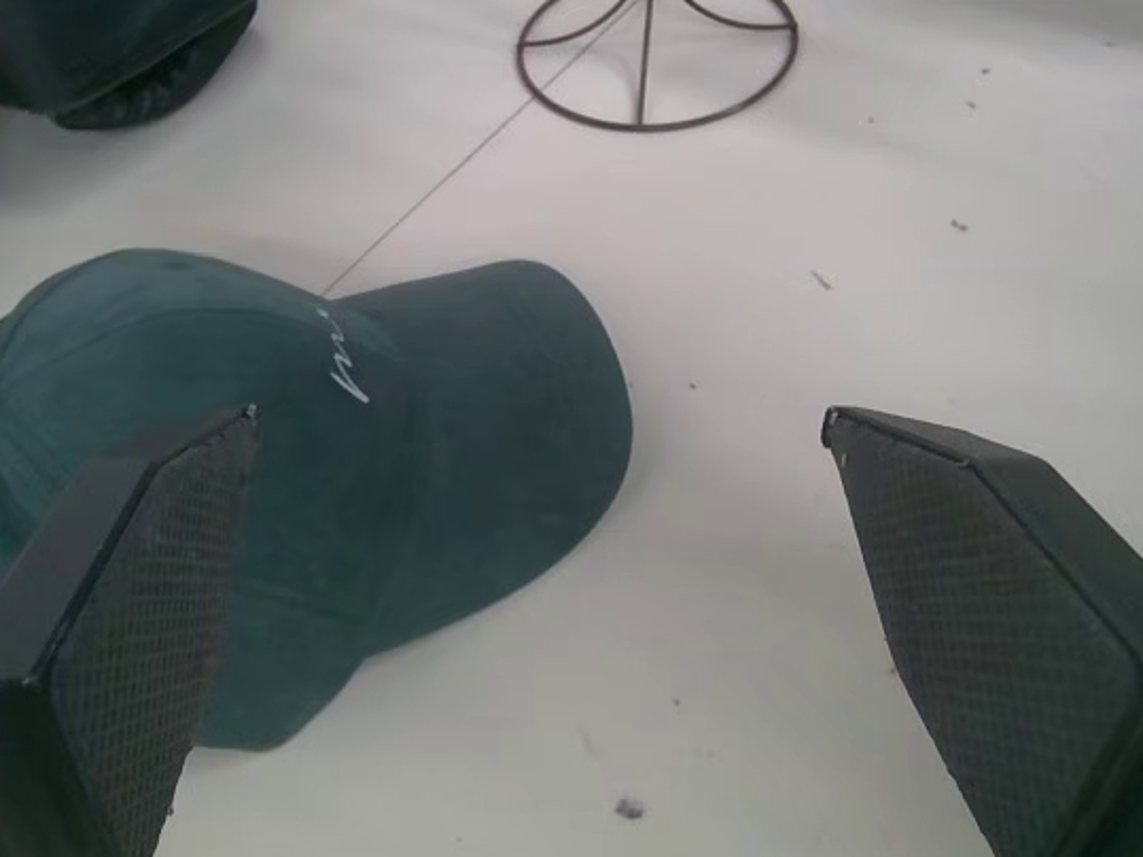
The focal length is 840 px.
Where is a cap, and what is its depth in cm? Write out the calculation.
Position in the image: (450, 412)
Endpoints: (262, 748), (278, 284)
Span in the image = sqrt((278 - 262)^2 + (748 - 284)^2) = 464 px
Actual span: about 15.3 cm
Depth = focal length * actual span / span in the image = 840 * 15.3 / 464 = 27.7 cm
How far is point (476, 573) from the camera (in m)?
0.29
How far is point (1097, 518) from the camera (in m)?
0.07
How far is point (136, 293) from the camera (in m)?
0.26
